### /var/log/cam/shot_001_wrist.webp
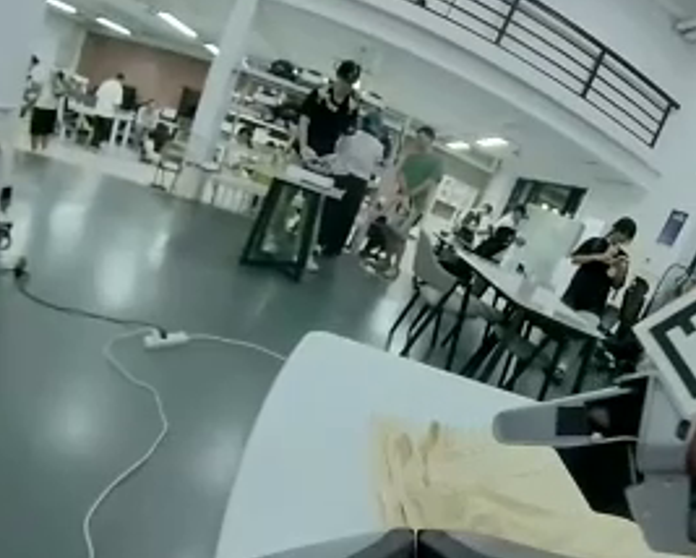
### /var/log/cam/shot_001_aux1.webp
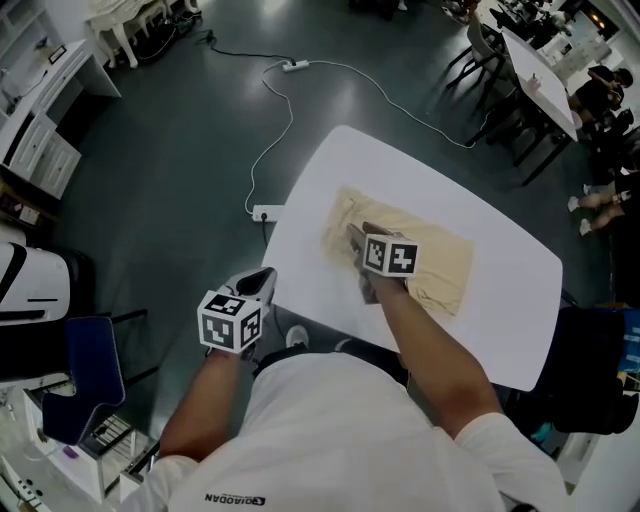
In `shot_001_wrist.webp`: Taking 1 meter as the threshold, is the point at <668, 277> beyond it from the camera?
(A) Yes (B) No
(A)
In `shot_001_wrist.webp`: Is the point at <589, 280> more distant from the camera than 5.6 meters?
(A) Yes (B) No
(B)
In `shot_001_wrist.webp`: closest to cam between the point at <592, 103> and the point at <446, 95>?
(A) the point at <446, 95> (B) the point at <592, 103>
(B)
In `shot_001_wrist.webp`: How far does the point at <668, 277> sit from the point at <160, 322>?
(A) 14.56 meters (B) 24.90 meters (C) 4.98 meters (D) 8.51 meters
(C)
